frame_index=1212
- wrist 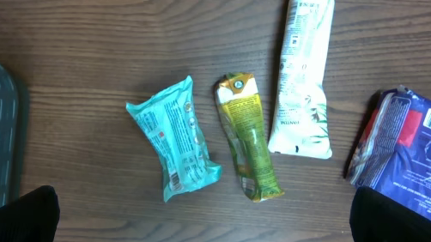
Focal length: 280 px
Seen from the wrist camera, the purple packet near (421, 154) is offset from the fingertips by 22.7 cm to the right.
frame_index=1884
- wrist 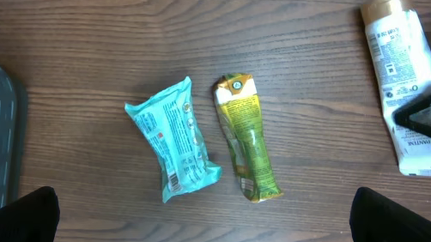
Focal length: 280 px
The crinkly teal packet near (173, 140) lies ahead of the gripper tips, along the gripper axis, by 19.4 cm.
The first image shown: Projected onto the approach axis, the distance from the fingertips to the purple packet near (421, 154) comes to 16.0 cm.
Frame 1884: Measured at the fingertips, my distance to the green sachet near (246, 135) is 19.6 cm.
